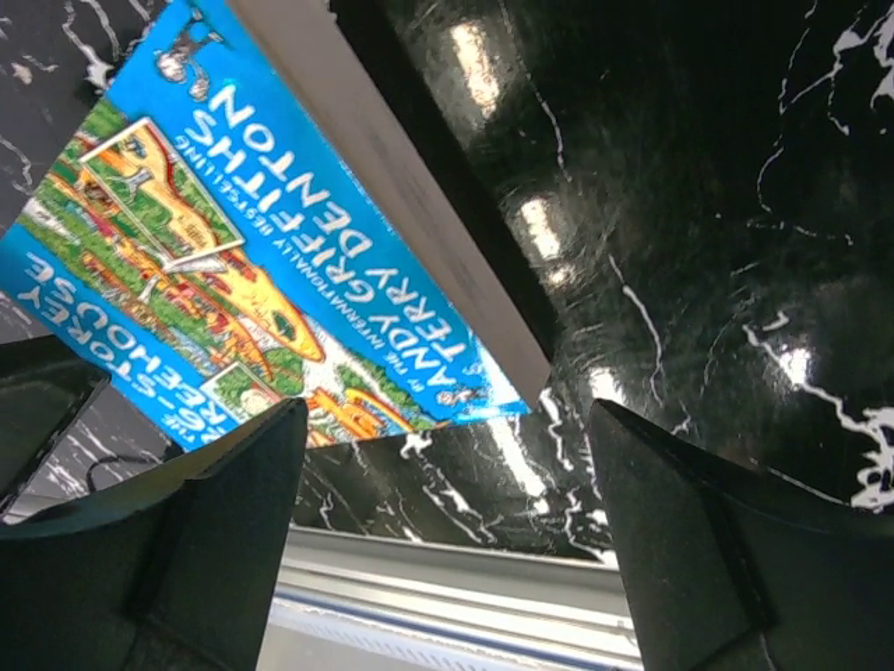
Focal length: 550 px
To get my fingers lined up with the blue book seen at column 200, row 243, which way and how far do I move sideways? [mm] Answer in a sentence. To be in line with the blue book, the fingertips should slide 72 mm left.
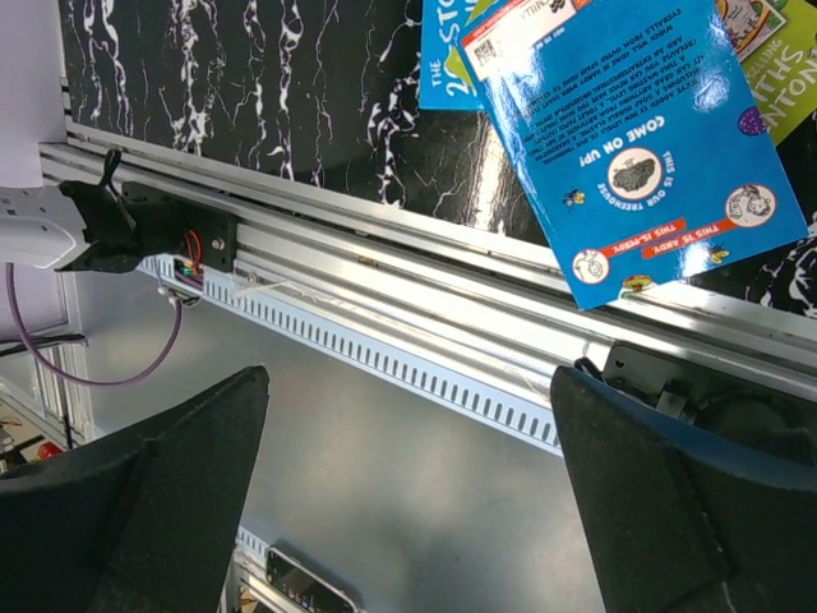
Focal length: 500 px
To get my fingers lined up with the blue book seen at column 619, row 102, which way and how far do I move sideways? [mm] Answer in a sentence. To be in line with the blue book seen at column 619, row 102, the fingertips should slide 119 mm right.
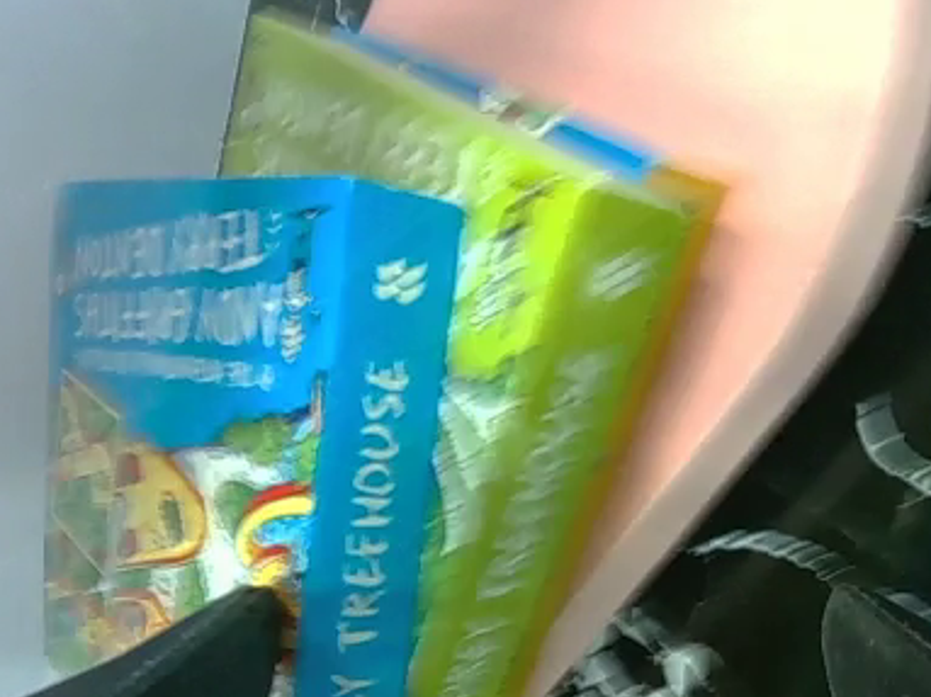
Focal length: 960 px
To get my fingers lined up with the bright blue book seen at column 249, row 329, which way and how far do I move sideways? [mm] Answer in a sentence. To be in line with the bright blue book seen at column 249, row 329, the fingertips should slide 50 mm left.
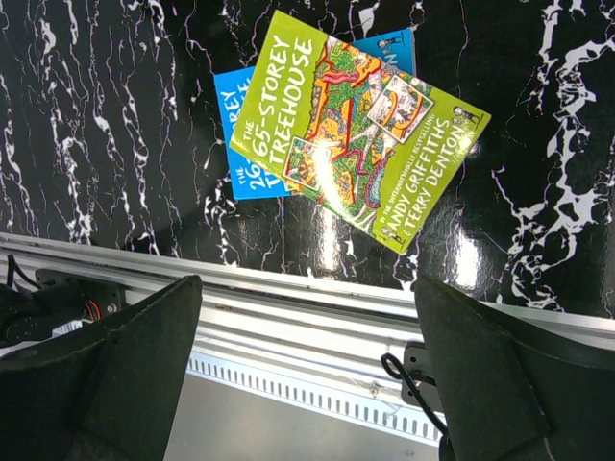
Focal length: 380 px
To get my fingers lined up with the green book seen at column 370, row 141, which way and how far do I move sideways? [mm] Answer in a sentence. To be in line with the green book seen at column 370, row 141, the fingertips should slide 51 mm right.
